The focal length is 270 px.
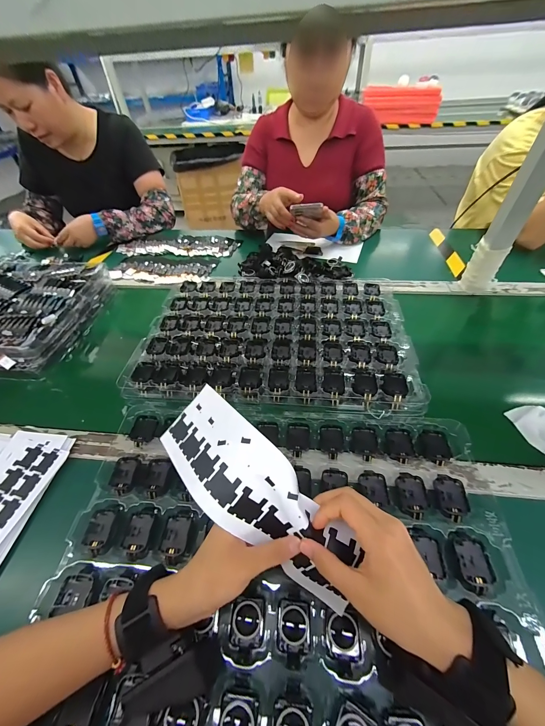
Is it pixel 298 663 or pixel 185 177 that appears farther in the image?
pixel 185 177

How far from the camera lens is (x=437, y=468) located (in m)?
0.363

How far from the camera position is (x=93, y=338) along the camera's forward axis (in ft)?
2.089

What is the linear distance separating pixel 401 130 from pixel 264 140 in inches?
74.81

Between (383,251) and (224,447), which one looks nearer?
(224,447)

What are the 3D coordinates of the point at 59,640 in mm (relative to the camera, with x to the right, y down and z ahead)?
(-185, 241, 238)

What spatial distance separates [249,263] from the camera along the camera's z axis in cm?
72.5

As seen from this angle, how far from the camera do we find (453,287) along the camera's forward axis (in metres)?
0.631

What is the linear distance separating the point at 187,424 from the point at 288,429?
5.83 inches

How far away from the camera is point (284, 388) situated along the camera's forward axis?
0.435 metres

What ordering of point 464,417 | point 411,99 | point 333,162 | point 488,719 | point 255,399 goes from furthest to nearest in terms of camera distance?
point 411,99, point 464,417, point 333,162, point 255,399, point 488,719

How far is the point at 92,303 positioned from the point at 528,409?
86.5 centimetres

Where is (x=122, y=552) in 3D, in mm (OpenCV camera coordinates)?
(-168, 213, 308)

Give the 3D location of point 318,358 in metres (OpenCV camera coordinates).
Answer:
(0.080, -0.008, 0.475)

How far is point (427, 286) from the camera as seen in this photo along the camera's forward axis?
25.68 inches

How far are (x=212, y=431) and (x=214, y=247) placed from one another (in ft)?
2.202

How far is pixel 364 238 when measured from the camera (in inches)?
31.56

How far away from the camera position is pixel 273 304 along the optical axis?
58.0 cm

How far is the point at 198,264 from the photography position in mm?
750

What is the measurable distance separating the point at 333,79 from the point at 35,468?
0.991 metres

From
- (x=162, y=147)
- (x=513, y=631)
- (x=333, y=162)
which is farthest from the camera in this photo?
(x=162, y=147)

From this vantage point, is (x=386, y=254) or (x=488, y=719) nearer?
(x=488, y=719)

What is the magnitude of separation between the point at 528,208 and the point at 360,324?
34.6cm
